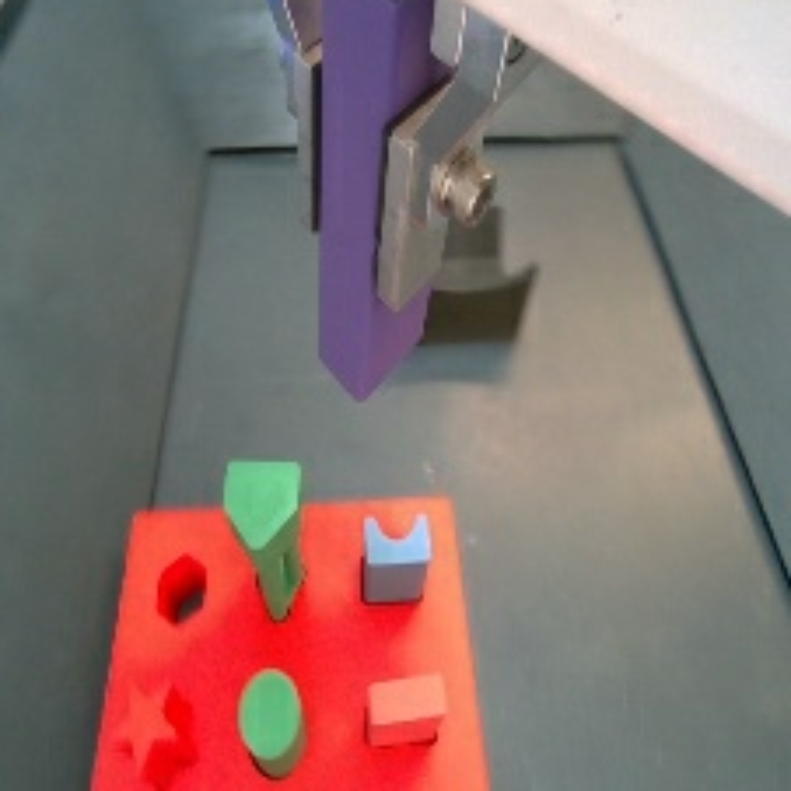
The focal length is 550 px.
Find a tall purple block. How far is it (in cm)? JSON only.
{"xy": [379, 15], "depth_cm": 10.7}
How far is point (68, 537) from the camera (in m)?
0.387
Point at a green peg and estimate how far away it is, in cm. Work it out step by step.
Pixel: (264, 505)
Edges: (261, 462), (266, 606)
Span in the image = √((266 - 261)² + (606 - 462)²) = 144 px
Actual span ≈ 8.1 cm
Depth = focal length · actual span / span in the image = 550 · 8.1 / 144 = 30.9 cm
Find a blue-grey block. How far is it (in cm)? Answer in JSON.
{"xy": [393, 568], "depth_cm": 32.9}
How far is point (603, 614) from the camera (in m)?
0.404
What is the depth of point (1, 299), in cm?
40.1
